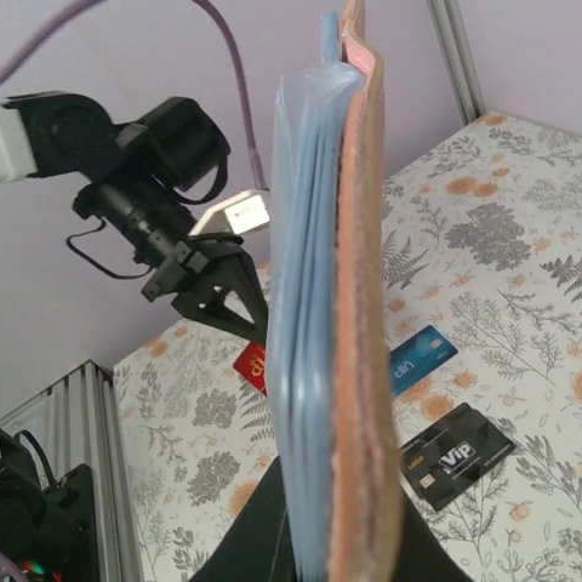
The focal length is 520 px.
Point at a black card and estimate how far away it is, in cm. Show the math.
Position in the image: (460, 448)
Opposite edges: (432, 426), (474, 480)
Size in the image = √((474 - 432)² + (480 - 426)²) = 68 px
Actual size ≈ 6.2 cm
Distance = focal length · actual size / size in the image = 520 · 6.2 / 68 = 47.4 cm
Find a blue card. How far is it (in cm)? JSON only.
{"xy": [427, 351], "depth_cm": 54.1}
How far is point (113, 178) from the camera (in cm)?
43.4
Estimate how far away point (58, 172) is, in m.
0.399
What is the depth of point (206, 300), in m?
0.439
